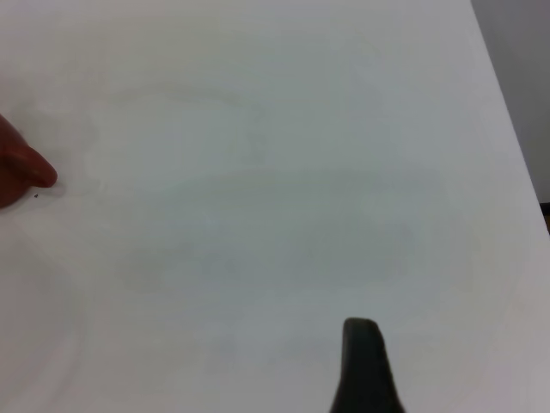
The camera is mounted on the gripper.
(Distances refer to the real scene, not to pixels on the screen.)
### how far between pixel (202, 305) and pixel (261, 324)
~6.0 centimeters

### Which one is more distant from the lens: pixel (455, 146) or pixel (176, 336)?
pixel (455, 146)

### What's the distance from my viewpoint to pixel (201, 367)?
~47.0 centimeters

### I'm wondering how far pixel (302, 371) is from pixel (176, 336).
~12.0 centimeters

